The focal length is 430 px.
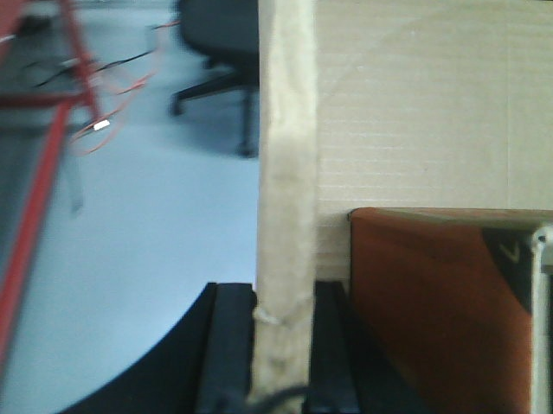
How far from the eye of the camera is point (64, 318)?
1036 mm

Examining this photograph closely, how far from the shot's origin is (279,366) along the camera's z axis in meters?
0.077

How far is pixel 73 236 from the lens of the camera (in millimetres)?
1128

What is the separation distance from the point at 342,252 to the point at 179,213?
100.8 centimetres

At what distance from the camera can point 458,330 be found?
14.1cm

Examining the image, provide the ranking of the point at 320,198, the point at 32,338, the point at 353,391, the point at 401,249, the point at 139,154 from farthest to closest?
1. the point at 139,154
2. the point at 32,338
3. the point at 320,198
4. the point at 401,249
5. the point at 353,391

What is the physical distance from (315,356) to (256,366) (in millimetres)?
12

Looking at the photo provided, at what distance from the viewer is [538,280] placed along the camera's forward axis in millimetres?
106

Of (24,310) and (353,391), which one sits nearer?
(353,391)

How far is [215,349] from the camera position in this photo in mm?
83

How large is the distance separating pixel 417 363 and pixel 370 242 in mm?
58

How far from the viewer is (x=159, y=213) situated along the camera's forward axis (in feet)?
3.905

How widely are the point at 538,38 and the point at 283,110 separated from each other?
269 millimetres

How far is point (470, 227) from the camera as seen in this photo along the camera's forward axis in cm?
12.9

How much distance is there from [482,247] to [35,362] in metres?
1.126

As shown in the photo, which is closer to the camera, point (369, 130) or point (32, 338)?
point (369, 130)

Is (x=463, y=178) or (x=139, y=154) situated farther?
(x=139, y=154)

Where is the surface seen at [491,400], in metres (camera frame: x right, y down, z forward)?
(0.062, 0.056, 0.127)

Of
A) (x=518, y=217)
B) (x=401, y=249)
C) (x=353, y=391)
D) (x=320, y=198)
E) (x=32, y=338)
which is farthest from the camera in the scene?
(x=32, y=338)

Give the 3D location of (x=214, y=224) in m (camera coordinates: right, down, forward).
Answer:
(-0.174, 0.048, 1.189)

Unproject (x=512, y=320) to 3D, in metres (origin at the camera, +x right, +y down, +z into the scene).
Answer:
(0.062, 0.030, 0.116)

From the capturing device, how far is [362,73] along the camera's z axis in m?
0.257

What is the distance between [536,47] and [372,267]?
186 millimetres
